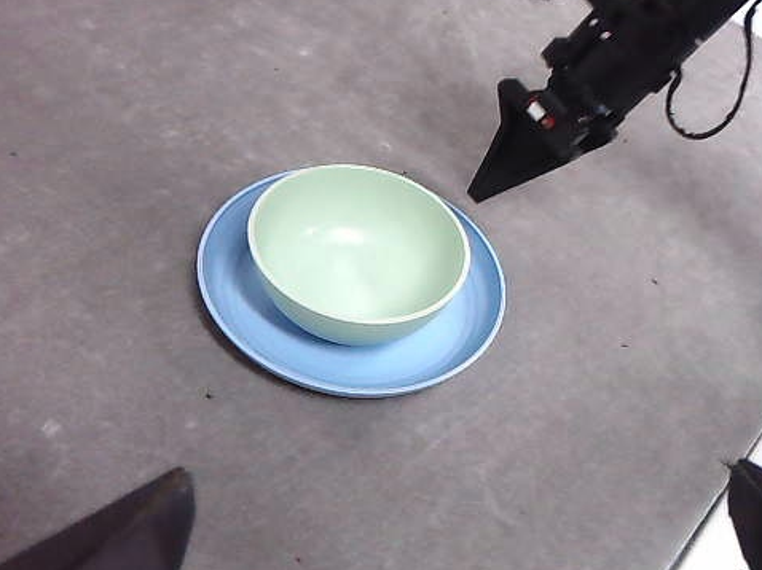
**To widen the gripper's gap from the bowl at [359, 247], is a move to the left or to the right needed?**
right

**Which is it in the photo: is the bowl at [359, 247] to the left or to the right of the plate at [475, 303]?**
left

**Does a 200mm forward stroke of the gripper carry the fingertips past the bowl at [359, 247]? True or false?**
False

